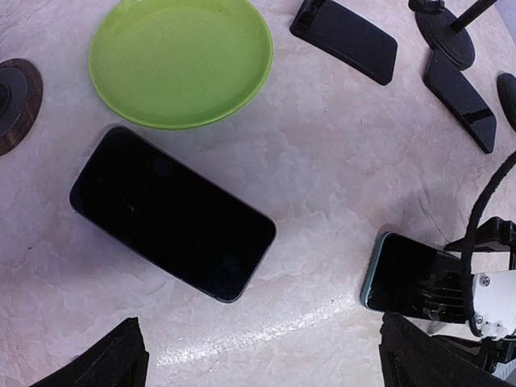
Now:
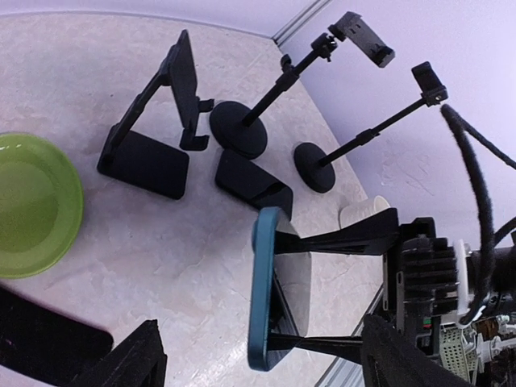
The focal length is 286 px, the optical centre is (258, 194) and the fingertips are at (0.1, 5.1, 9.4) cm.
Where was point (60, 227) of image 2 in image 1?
[236, 80]
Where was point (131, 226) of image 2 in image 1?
[327, 100]
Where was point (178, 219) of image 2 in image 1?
[382, 107]
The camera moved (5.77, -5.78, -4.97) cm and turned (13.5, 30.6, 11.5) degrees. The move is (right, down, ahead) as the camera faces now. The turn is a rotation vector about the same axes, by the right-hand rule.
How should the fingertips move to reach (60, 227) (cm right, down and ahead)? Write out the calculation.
Same point in image 1: (236, 80)
Lens distortion: too large to triangulate
Depth by eye ≈ 23.4 cm
Right of the camera ≈ -19.7 cm
Down from the camera ≈ 3.3 cm
Offset = (right, down, depth) − fingertips = (-19.7, 3.3, 23.4) − (0.1, 5.1, 9.4) = (-19.8, -1.8, 14.0) cm
Would closing now pinch that exact spot? no
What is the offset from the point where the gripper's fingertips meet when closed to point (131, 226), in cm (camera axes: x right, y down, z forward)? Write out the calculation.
Same point in image 1: (327, 100)
Lens distortion: too large to triangulate
Depth by eye ≈ 29.6 cm
Right of the camera ≈ -14.2 cm
Down from the camera ≈ 3.6 cm
Offset = (right, down, depth) − fingertips = (-14.2, 3.6, 29.6) − (0.1, 5.1, 9.4) = (-14.3, -1.5, 20.2) cm
Would closing now pinch that exact spot? no
